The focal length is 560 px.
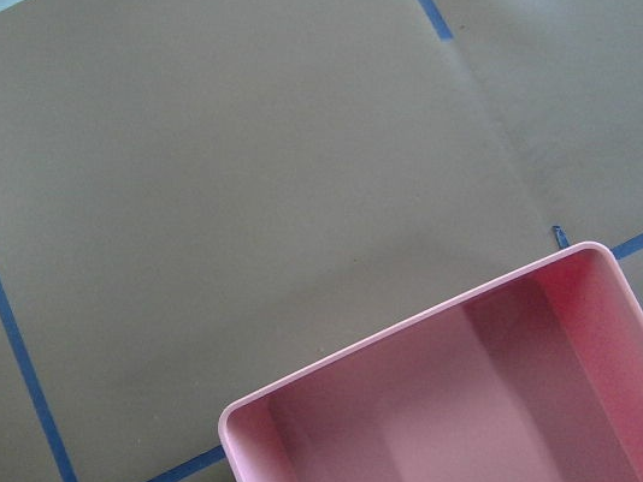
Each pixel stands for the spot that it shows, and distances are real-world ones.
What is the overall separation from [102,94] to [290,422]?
0.298m

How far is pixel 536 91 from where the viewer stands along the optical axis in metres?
0.435

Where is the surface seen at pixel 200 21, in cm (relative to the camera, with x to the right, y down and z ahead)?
(-10.0, -18.1, 45.6)

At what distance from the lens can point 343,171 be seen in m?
0.434

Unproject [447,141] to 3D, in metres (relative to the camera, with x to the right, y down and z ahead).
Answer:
(0.097, -0.077, 0.433)

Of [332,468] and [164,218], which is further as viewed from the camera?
[164,218]

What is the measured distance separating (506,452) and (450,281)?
0.409 feet

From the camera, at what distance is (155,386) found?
0.418m

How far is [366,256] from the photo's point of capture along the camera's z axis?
1.391 feet

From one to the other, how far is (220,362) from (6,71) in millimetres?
300

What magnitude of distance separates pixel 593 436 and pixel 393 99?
286 millimetres

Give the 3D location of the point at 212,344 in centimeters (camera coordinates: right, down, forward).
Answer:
(-8.2, 7.8, 42.1)

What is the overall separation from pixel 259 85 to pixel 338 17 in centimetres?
8.6

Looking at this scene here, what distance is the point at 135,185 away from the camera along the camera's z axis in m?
0.440

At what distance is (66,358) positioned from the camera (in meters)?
0.424

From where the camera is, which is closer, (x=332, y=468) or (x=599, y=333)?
(x=599, y=333)

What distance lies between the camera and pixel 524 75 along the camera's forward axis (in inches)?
17.22

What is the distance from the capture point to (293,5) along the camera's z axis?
45.4 centimetres

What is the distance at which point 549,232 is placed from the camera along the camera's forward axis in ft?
1.379

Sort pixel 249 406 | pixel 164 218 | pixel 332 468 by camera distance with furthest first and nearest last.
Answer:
pixel 164 218 > pixel 332 468 > pixel 249 406

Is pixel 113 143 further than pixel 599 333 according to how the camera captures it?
Yes

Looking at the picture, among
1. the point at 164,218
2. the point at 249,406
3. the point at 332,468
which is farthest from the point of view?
the point at 164,218

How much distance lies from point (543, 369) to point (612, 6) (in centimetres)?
29.0
